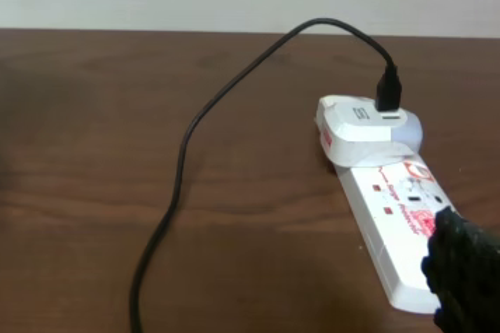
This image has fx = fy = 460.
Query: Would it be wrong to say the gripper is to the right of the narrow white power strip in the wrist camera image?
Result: yes
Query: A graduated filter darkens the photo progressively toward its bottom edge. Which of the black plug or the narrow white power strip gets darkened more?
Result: the narrow white power strip
